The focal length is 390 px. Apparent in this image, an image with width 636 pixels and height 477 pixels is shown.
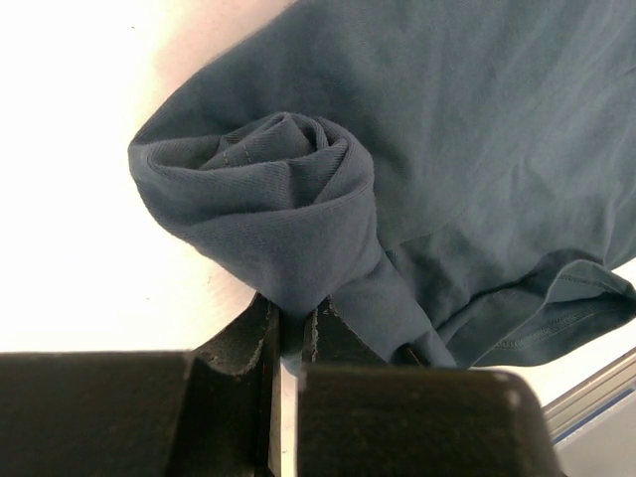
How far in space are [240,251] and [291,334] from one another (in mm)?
27

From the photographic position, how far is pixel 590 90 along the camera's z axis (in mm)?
174

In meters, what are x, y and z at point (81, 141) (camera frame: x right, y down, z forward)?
(-0.080, -0.034, 0.131)

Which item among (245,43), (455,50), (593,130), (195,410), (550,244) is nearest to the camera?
(195,410)

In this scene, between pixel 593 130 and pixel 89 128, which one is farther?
pixel 593 130

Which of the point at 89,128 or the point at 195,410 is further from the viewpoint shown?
the point at 89,128

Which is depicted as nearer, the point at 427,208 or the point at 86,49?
the point at 86,49

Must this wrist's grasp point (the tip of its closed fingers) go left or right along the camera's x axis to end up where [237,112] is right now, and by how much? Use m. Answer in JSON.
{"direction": "left", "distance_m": 0.020}

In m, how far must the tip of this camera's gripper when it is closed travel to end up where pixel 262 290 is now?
0.036

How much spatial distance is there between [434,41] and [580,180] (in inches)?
4.84

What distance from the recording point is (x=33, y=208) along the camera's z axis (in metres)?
0.136

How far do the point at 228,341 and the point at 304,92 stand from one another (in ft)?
0.278

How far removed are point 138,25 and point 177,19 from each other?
12mm

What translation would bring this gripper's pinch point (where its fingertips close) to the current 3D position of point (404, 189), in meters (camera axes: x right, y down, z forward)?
(0.042, -0.039, 0.008)

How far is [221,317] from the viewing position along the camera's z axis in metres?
0.186

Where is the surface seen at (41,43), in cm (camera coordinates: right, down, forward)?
(-8.2, -5.9, 11.5)

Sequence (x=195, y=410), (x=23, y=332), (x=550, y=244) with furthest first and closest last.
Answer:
(x=550, y=244), (x=23, y=332), (x=195, y=410)

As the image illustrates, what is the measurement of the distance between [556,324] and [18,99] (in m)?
0.282

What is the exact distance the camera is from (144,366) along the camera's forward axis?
0.033 m

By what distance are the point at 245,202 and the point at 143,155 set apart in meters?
0.033

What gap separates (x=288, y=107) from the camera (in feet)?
0.425

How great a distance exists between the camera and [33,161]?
0.423ft

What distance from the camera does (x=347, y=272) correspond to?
0.132 meters

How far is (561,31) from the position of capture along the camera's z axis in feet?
0.483

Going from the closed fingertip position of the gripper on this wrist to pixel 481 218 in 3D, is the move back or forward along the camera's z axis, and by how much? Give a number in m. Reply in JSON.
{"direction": "forward", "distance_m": 0.034}

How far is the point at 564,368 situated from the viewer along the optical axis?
13.20 inches

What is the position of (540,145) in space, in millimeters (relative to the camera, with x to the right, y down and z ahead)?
(103, -44, 178)
